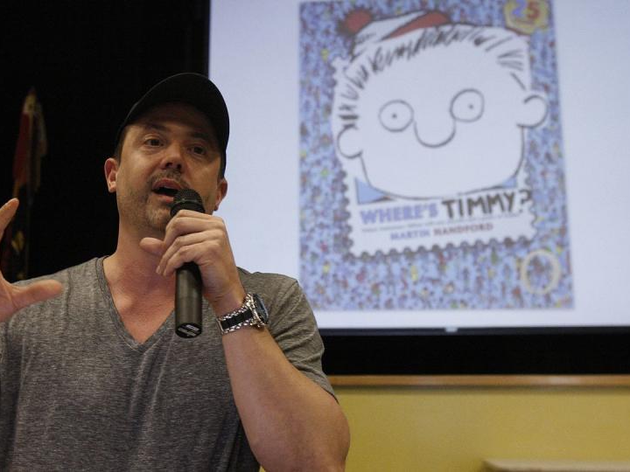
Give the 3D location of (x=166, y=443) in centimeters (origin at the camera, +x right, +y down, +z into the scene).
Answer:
(-25, 35, 112)

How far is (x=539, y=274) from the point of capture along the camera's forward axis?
2034 millimetres

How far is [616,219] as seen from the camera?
2.04 metres

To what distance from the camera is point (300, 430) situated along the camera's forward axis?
1.06m

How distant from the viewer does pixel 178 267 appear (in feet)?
3.14

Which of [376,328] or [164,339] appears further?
[376,328]

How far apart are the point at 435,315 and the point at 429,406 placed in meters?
0.38

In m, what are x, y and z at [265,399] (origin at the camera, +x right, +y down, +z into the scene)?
(-0.08, 0.25, 1.04)

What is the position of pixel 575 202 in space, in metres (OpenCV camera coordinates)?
(0.79, -0.10, 2.07)

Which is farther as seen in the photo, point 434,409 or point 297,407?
point 434,409

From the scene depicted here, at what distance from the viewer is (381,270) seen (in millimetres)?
2102

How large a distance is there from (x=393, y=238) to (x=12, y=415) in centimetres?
126

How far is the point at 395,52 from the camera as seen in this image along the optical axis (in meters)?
2.26

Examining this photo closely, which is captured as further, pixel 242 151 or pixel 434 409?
pixel 242 151

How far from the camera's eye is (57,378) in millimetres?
1159

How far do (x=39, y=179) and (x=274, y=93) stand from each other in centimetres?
99

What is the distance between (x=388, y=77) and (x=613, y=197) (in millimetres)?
795

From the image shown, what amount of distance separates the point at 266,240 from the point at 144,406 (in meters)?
1.07

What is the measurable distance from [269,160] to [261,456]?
1.32 m

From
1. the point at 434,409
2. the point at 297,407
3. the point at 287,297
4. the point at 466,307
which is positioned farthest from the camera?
the point at 466,307

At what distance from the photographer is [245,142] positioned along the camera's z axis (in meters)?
2.26

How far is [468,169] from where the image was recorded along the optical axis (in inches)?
84.1

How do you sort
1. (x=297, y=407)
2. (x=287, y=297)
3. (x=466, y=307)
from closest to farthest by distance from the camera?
1. (x=297, y=407)
2. (x=287, y=297)
3. (x=466, y=307)
